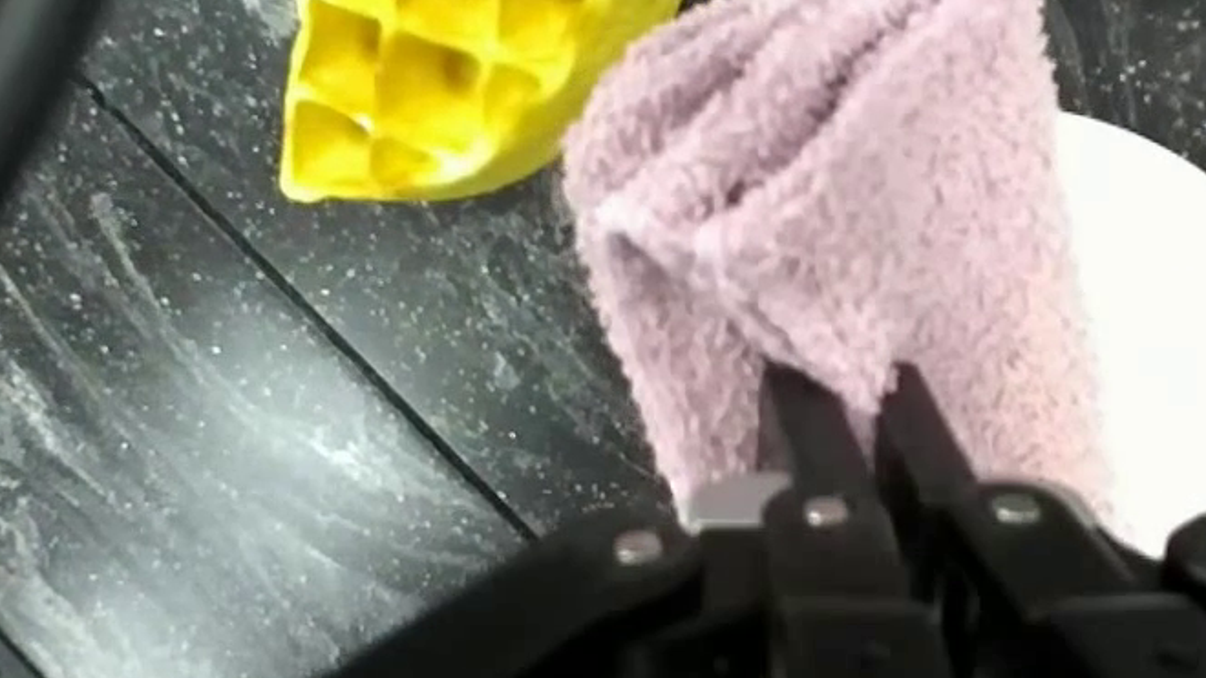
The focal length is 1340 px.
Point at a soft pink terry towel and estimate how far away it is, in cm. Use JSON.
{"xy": [814, 196], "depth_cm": 15.4}
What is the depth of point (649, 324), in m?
0.176
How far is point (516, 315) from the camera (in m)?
0.325
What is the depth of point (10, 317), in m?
0.417
